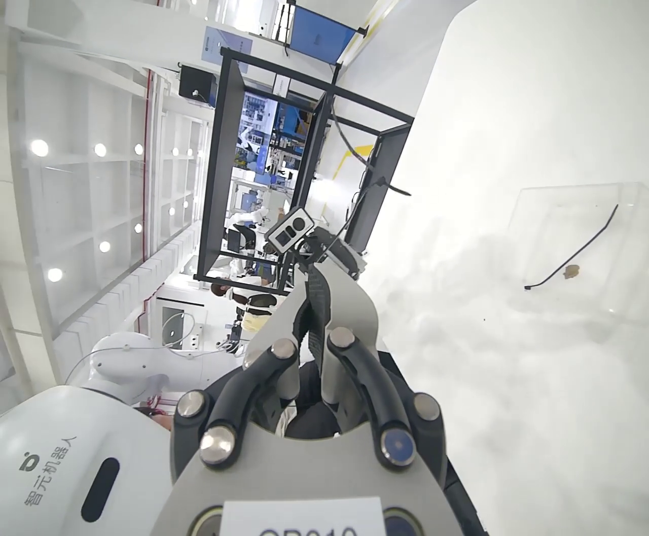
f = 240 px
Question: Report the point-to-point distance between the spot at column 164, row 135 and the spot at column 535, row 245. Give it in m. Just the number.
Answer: 4.75

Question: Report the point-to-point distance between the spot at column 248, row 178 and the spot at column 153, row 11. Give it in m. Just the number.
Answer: 2.19

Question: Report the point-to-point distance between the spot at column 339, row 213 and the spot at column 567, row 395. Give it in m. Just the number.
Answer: 2.36

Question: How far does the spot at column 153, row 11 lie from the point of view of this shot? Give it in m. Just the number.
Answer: 2.48

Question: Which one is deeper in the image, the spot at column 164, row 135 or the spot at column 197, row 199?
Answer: spot at column 197, row 199

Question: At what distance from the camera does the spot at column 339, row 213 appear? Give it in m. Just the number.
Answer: 2.47

